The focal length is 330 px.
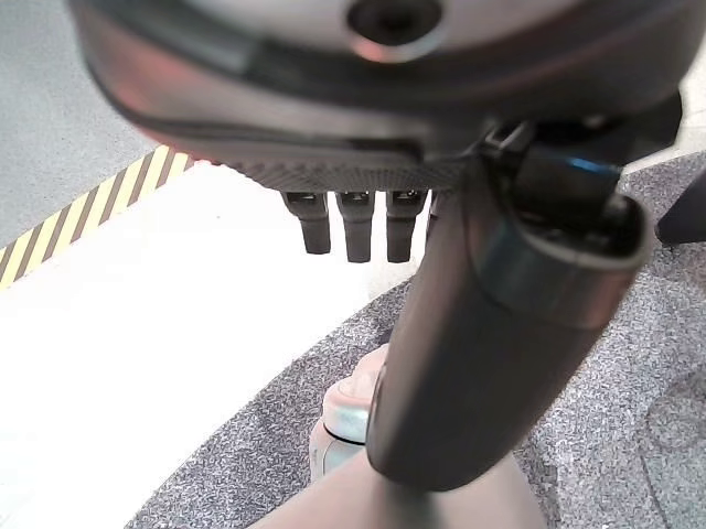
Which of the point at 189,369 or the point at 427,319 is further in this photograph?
the point at 189,369

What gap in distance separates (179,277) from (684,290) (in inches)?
31.66

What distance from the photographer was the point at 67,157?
0.652m

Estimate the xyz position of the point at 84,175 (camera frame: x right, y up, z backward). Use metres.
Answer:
(-0.547, 0.196, -0.641)

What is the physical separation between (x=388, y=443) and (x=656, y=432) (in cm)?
55.7

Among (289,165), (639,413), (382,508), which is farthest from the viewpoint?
(639,413)

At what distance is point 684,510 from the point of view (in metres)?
0.431

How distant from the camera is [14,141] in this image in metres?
0.671

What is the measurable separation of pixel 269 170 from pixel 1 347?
2.635 ft

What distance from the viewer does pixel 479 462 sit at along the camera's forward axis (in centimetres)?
8.6

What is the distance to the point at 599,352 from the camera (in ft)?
1.604

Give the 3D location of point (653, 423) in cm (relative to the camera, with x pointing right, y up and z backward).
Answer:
(39.5, -20.3, -46.2)

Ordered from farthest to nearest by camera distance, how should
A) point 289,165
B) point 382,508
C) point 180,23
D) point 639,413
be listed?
point 639,413
point 382,508
point 289,165
point 180,23

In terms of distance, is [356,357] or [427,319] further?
[356,357]

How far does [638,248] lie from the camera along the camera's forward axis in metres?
0.053

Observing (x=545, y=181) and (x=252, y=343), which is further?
(x=252, y=343)

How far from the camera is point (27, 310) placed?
1.916ft

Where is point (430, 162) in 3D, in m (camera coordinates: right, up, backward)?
(0.012, 0.021, -0.062)

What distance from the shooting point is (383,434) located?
10.0 cm

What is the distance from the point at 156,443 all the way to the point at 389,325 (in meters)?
0.400

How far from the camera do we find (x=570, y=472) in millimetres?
457

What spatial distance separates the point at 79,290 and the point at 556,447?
2.644ft

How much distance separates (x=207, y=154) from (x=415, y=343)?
5.9 cm
